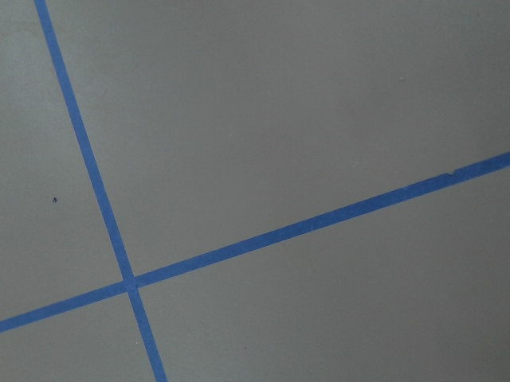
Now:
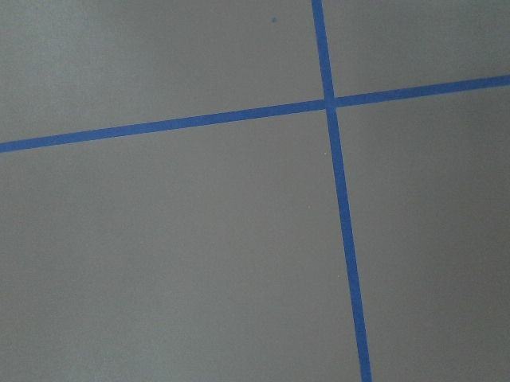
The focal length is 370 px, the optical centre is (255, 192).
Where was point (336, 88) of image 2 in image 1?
[133, 267]
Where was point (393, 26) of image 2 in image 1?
[180, 183]
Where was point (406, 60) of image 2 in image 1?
[203, 219]
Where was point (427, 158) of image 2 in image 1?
[249, 333]
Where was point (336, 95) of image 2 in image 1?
[134, 274]
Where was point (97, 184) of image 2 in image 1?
out of view
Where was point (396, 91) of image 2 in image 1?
[198, 259]
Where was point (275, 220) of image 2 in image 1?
out of view
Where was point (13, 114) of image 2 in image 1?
out of view
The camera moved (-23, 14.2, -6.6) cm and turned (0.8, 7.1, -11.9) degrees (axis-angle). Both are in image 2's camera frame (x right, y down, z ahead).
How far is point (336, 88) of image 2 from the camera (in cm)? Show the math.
In image 1: (133, 267)
Lens distortion: small
With the camera's turn undone = (133, 267) rotated by (-0.8, -7.1, 11.9) degrees = (65, 243)
Parallax in x = 65 - 336 = -271 px
Pixels from centre = 65 - 255 = -190 px
Depth = (focal length * move right - pixels from centre * move ahead) / parallax = (370 * (-23) - (-190) * (-6.6)) / (-271) = (-8510 - 1254) / (-271) = -9764 / (-271) = 36.0 cm
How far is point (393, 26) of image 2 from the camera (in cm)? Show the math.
In image 1: (180, 183)
Lens distortion: small
With the camera's turn undone = (180, 183) rotated by (-0.8, -7.1, 11.9) degrees = (134, 167)
Parallax in x = 134 - 393 = -259 px
Pixels from centre = 134 - 255 = -121 px
Depth = (focal length * move right - pixels from centre * move ahead) / parallax = (370 * (-23) - (-121) * (-6.6)) / (-259) = (-8510 - 798.6) / (-259) = -9308.6 / (-259) = 35.9 cm
